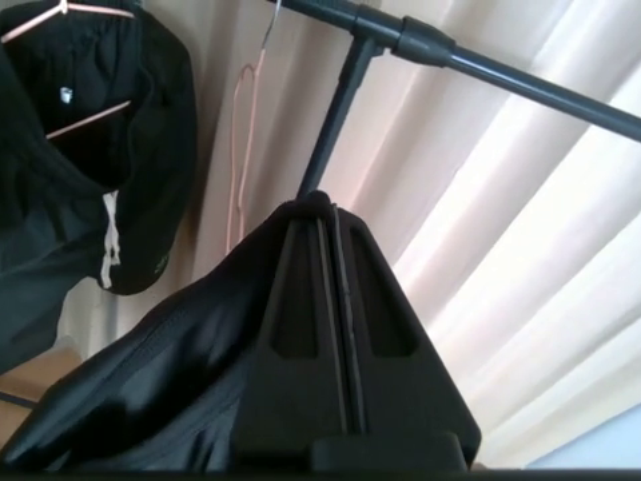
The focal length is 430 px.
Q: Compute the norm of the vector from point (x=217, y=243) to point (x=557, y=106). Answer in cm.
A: 64.7 centimeters
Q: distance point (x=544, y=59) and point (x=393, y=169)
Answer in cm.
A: 27.8 centimeters
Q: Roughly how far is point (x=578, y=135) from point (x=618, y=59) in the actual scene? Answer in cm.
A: 11.3 centimeters
